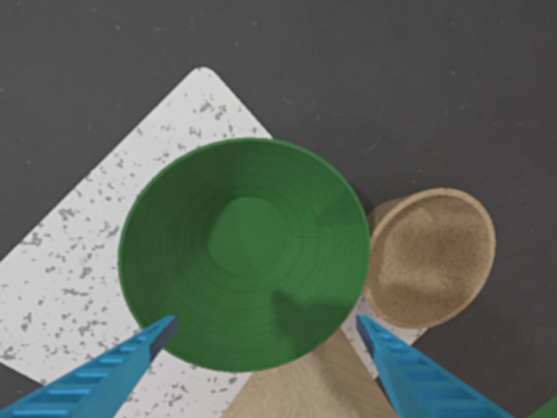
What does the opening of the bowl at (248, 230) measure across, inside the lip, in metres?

0.16m.

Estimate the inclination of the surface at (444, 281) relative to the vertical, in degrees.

18°.

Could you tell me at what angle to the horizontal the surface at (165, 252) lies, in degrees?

54°.

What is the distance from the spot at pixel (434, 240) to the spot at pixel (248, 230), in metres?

0.19m.

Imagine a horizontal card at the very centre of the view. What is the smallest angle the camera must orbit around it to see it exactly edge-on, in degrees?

74°.

